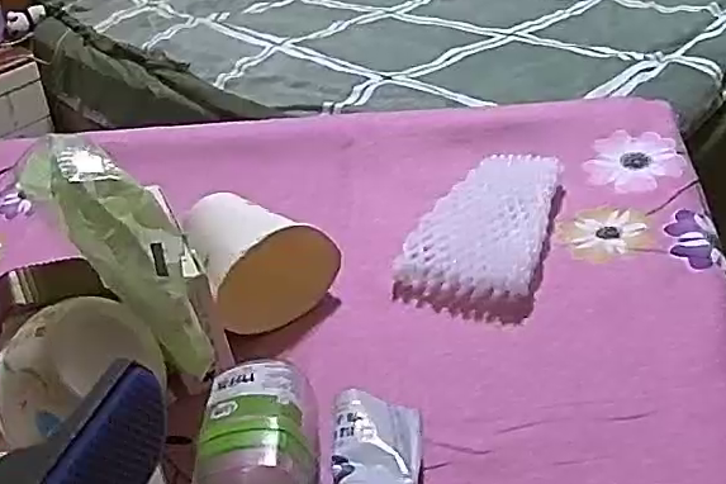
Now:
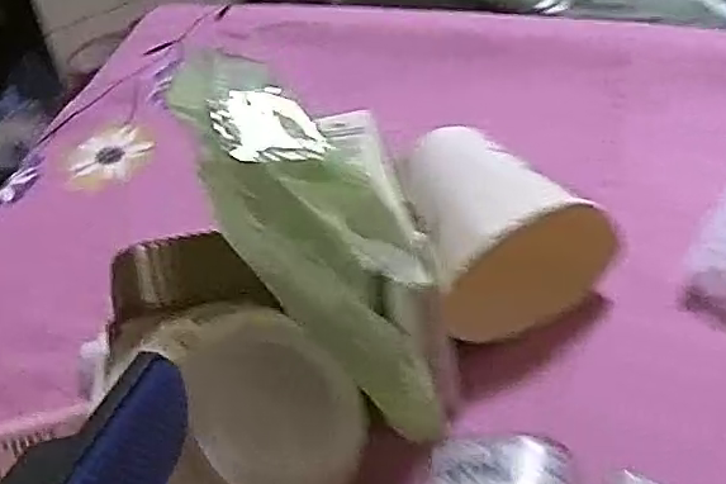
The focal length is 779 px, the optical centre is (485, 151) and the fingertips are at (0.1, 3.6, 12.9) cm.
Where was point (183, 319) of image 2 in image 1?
[46, 309]
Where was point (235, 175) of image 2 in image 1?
[74, 201]
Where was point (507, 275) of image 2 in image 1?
[257, 280]
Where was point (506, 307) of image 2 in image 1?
[262, 307]
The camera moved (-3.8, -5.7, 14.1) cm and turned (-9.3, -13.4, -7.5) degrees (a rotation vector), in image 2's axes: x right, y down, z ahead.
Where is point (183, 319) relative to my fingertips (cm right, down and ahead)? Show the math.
Match in image 1: (46, 309)
Lens distortion: noticeable, but triangulation still works here
Without the rotation = (46, 309) rotated by (9.3, 13.4, 7.5) degrees = (259, 131)
Disparity in y = 131 − 319 = -188 px
Pixels from centre = 131 − 151 = -20 px
Depth = (focal length × move down − pixels from centre × move ahead) / disparity = (779 × (-5.7) − (-20) × 14.1) / (-188) = (-4440.3 − (-282)) / (-188) = -4158.3 / (-188) = 22.1 cm
Right of the camera ≈ -9.2 cm
Down from the camera ≈ 5.1 cm
Offset = (right, down, depth) − fingertips = (-9.2, 5.1, 22.1) − (0.1, 3.6, 12.9) = (-9.3, 1.5, 9.2) cm
Between the fingers? no
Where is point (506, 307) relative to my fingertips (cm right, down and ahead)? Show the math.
Match in image 1: (262, 307)
Lens distortion: small
Without the rotation = (262, 307) rotated by (9.3, 13.4, 7.5) degrees = (443, 158)
Disparity in y = 158 − 307 = -149 px
Pixels from centre = 158 − 151 = 7 px
Depth = (focal length × move down − pixels from centre × move ahead) / disparity = (779 × (-5.7) − 7 × 14.1) / (-149) = (-4440.3 − 98.7) / (-149) = -4539 / (-149) = 30.5 cm
Right of the camera = (x − centre x) × depth / focal length = (506 − 485) × 30.5 / 779 = 0.8 cm
Down from the camera = (y − centre y) × depth / focal length = (307 − 151) × 30.5 / 779 = 6.1 cm
Offset = (right, down, depth) − fingertips = (0.8, 6.1, 30.5) − (0.1, 3.6, 12.9) = (0.7, 2.5, 17.6) cm
Between the fingers? no
